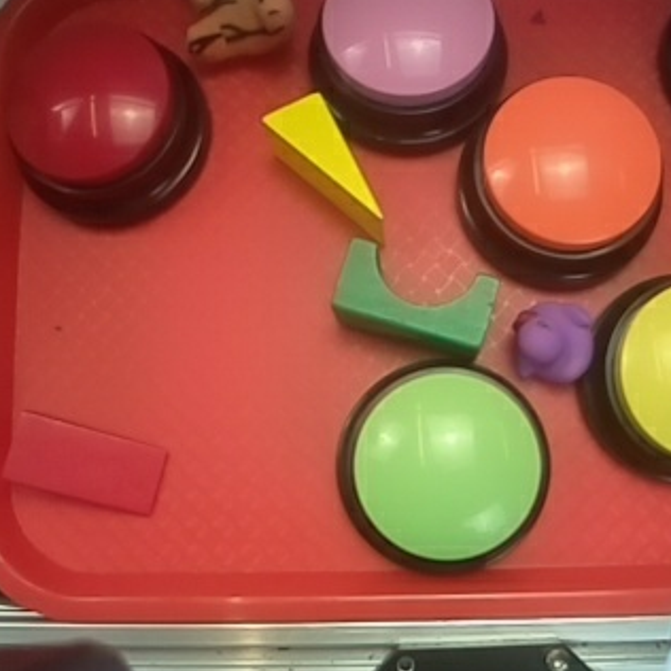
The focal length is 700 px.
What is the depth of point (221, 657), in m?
0.284
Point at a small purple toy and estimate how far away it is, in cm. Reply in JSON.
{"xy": [555, 338], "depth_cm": 27.0}
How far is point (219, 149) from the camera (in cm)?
30.2
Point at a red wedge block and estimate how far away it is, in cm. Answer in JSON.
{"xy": [88, 463], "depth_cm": 28.5}
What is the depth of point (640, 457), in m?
0.281
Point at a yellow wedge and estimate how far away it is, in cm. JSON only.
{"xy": [328, 153], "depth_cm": 27.2}
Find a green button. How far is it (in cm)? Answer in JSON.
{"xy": [442, 463], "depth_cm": 25.9}
